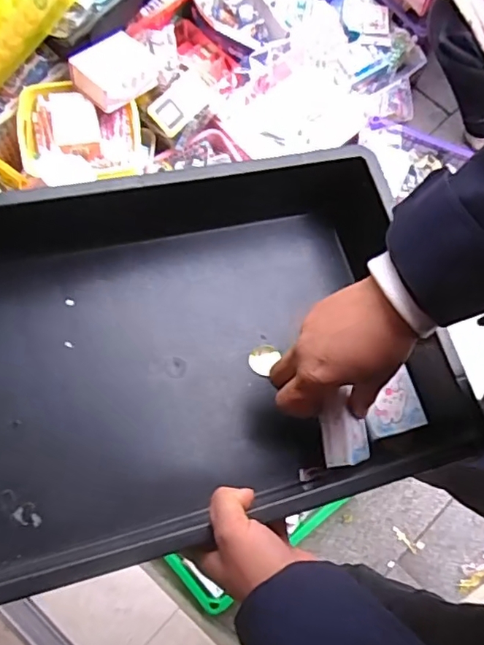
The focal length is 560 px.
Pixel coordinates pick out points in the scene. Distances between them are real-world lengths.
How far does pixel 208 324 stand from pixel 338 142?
3.078ft

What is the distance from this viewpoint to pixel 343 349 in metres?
0.389

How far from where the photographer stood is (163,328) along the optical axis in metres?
0.496

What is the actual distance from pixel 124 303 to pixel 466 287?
0.281m

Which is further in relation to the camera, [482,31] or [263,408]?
[482,31]

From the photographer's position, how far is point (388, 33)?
136.2 centimetres

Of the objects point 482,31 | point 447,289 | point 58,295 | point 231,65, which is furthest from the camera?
point 231,65

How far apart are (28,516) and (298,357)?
0.793ft

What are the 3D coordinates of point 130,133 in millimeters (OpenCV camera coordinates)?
(-226, -375, 1162)

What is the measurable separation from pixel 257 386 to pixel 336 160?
0.212 meters

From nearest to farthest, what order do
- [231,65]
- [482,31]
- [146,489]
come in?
[146,489], [482,31], [231,65]

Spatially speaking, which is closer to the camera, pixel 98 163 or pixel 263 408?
pixel 263 408

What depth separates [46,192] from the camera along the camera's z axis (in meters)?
0.438

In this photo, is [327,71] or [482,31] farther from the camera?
[327,71]

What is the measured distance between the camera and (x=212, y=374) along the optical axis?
1.603ft

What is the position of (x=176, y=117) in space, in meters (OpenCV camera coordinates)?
(-0.139, -0.420, 1.210)

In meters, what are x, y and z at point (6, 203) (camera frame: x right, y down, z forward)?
(-0.179, -0.089, 0.428)

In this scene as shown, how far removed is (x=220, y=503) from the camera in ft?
1.196

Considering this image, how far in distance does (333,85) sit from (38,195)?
3.440 feet

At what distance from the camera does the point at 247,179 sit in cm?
49.8

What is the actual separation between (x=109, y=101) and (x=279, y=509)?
961 mm

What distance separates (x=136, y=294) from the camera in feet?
1.652

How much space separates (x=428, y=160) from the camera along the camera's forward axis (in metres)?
1.247
